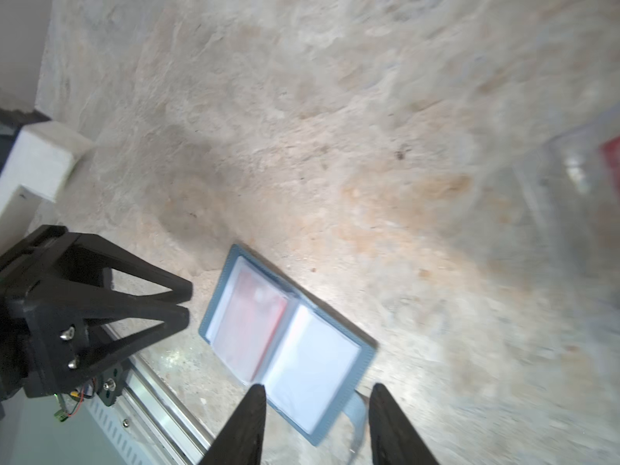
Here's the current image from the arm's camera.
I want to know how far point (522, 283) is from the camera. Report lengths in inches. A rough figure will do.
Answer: 7 inches
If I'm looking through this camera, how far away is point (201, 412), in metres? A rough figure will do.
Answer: 0.28 metres
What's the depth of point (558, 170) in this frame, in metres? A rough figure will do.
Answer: 0.16 metres
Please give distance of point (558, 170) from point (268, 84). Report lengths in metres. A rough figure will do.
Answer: 0.22 metres
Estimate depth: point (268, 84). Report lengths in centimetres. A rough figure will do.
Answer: 24 centimetres
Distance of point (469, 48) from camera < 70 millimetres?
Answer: no
